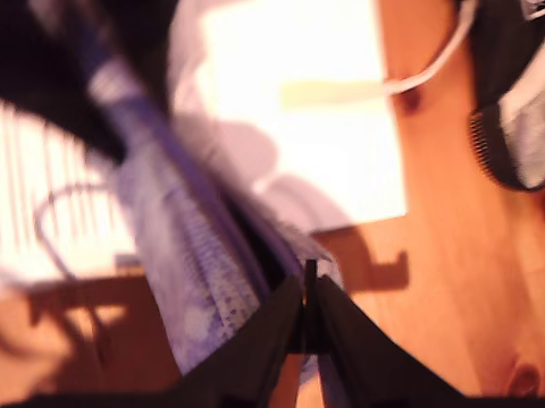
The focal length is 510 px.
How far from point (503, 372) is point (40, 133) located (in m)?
0.28

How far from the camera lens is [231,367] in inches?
3.43

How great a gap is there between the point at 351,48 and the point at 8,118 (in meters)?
0.18

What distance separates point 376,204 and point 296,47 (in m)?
0.10

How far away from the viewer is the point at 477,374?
0.29 m

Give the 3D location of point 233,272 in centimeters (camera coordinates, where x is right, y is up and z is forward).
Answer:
(-1.0, -1.8, 14.0)

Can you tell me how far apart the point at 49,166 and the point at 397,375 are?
22.5 centimetres

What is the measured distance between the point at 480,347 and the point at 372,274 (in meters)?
0.07

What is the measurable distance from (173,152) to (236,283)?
64mm

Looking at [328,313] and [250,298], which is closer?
[328,313]

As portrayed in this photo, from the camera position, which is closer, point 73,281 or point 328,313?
point 328,313

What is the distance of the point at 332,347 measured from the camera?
0.331 ft

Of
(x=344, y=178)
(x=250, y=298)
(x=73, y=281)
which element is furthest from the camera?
(x=344, y=178)

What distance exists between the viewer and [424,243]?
11.30 inches

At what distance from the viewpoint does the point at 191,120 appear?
10.71 inches

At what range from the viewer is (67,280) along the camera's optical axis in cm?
26.0

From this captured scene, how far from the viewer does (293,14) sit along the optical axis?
28.3 cm

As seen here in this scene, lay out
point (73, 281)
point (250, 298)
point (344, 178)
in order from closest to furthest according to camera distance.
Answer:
1. point (250, 298)
2. point (73, 281)
3. point (344, 178)

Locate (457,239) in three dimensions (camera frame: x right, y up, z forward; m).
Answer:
(0.105, -0.020, 0.290)

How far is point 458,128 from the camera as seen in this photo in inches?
11.58

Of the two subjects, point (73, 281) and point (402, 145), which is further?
point (402, 145)

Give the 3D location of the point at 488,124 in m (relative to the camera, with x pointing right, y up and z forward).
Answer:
(0.124, 0.046, 0.288)

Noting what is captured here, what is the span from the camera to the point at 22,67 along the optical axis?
0.15 metres
